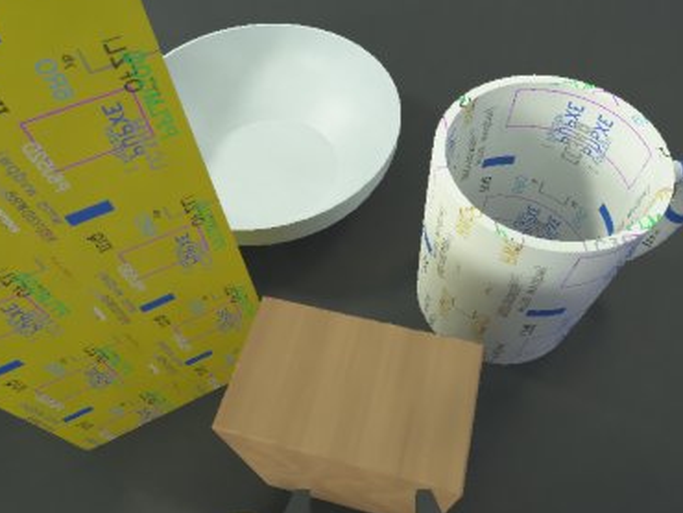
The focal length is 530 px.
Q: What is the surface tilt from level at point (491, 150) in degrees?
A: 90
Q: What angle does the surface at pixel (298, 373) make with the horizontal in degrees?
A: 0
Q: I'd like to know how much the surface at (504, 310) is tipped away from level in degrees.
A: 89
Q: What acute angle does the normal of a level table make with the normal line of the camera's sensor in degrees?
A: 32
